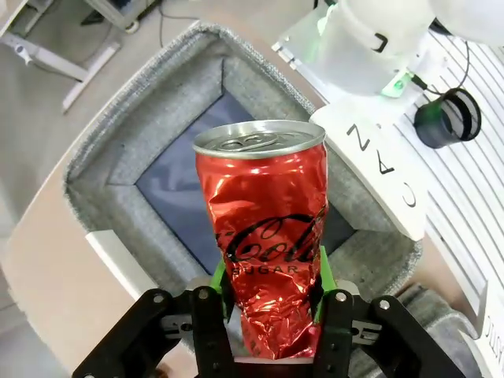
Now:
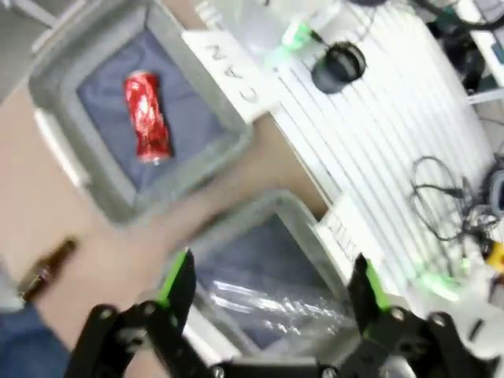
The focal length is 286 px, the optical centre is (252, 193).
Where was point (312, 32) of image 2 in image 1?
[414, 77]
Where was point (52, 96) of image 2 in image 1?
[101, 195]
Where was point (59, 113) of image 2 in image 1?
[116, 218]
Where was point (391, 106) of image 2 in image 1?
[493, 152]
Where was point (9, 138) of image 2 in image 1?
[51, 237]
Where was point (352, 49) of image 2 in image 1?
[462, 95]
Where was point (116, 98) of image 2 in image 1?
[196, 192]
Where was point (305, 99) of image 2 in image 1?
[413, 158]
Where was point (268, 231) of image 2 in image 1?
hidden
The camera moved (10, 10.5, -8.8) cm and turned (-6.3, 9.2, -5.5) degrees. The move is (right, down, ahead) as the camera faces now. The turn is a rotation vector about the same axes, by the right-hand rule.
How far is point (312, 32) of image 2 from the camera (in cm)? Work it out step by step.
Same point in image 1: (414, 77)
Lens distortion: too large to triangulate
Depth ≈ 48.0 cm
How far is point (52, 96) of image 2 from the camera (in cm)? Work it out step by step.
Same point in image 1: (101, 195)
Lens distortion: too large to triangulate
Depth ≈ 35.0 cm
